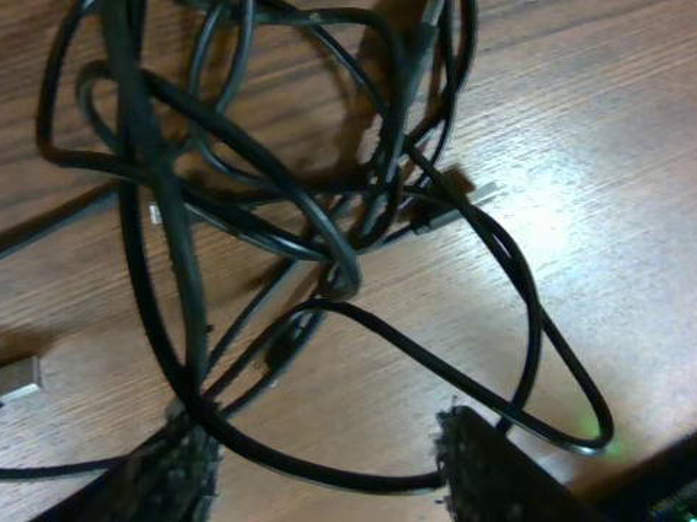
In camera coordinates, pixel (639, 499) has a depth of 13.1 inches.
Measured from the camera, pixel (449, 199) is 7.1 inches away.
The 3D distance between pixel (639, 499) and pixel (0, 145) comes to 16.5 inches.
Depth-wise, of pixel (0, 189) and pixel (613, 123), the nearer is pixel (0, 189).
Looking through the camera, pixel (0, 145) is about 5.2 inches away.
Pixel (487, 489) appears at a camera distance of 2.9 inches.
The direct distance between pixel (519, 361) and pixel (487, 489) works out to 7.2 inches.
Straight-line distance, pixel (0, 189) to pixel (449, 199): 5.8 inches.
